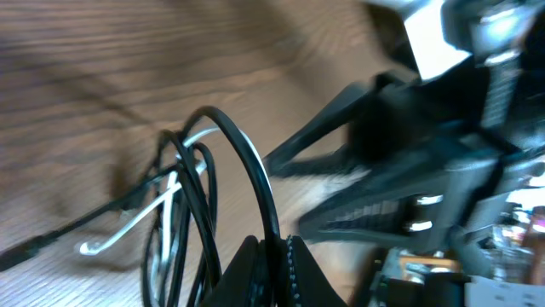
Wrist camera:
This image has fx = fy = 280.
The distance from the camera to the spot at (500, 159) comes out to 11.4cm.
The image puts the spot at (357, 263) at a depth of 49.8cm.
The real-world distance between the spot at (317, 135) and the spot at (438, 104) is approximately 6.7cm.
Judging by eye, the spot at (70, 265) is 19.3cm from the camera.
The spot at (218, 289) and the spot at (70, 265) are 19.3cm apart.
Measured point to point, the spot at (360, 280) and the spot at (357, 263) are 3.2cm apart.
